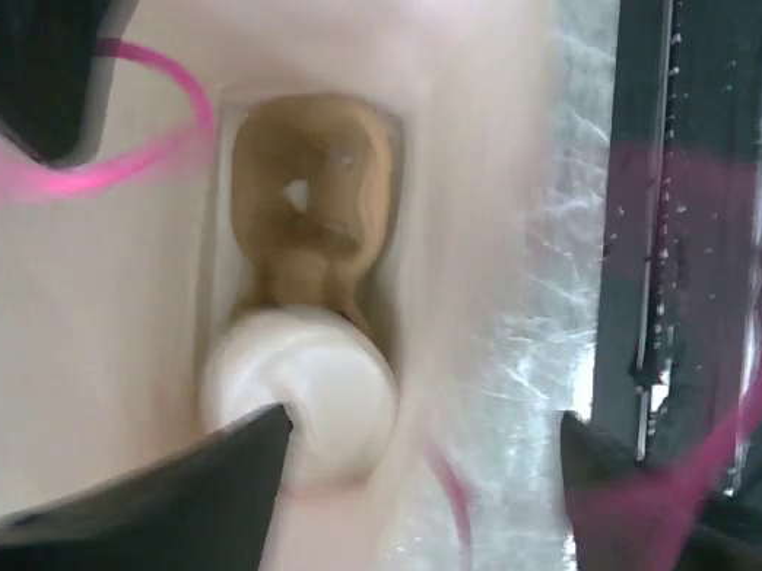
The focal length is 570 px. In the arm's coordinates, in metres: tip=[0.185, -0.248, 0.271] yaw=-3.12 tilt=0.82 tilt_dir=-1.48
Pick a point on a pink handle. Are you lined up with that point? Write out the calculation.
Pink handle: at (91, 178)
Spot straight below the gripper: (464, 357)
Error right in the picture ~ -0.267 m
Error up in the picture ~ 0.124 m
Picture right, in the arm's axes = (cos(yaw), sin(yaw)) = (cos(-3.12), sin(-3.12)) = (-1.000, -0.022)
Picture up, in the arm's axes = (-sin(yaw), cos(yaw)) = (0.022, -1.000)
Move = error right * picture right + error up * picture up = -0.267 * (-1.000, -0.022) + 0.124 * (0.022, -1.000) = (0.270, -0.118) m
New position = tip + move = (0.185, -0.248) + (0.270, -0.118) = (0.455, -0.366) m
Distance to move = sqrt(0.270**2 + (-0.118)**2) = 0.295 m
Lined up (within 0.02 m)? 0.295 >= 0.02, so no
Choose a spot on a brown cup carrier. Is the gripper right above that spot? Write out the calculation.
Brown cup carrier: at (311, 154)
Spot straight below the gripper: (464, 357)
Error right in the picture ~ -0.104 m
Error up in the picture ~ 0.136 m
Picture right, in the arm's axes = (cos(yaw), sin(yaw)) = (cos(-3.12), sin(-3.12)) = (-1.000, -0.022)
Picture up, in the arm's axes = (-sin(yaw), cos(yaw)) = (0.022, -1.000)
Move = error right * picture right + error up * picture up = -0.104 * (-1.000, -0.022) + 0.136 * (0.022, -1.000) = (0.107, -0.134) m
New position = tip + move = (0.185, -0.248) + (0.107, -0.134) = (0.292, -0.382) m
Distance to move = sqrt(0.107**2 + (-0.134)**2) = 0.171 m
Lined up (within 0.02 m)? 0.171 >= 0.02, so no
